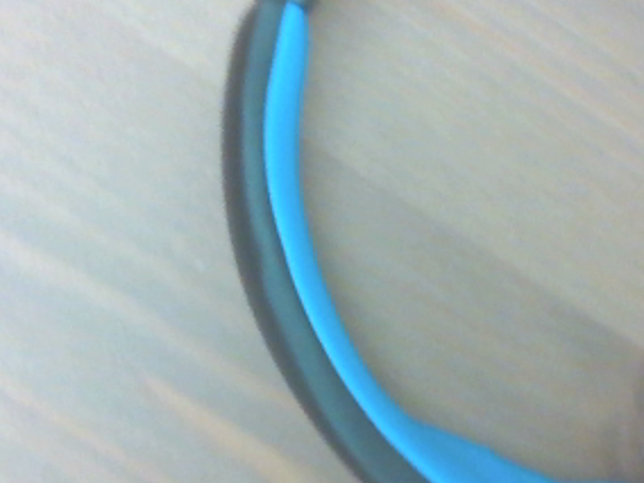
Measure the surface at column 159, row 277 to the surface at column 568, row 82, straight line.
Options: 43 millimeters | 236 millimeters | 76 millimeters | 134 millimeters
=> 76 millimeters
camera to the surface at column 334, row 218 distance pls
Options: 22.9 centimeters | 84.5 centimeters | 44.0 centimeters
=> 22.9 centimeters
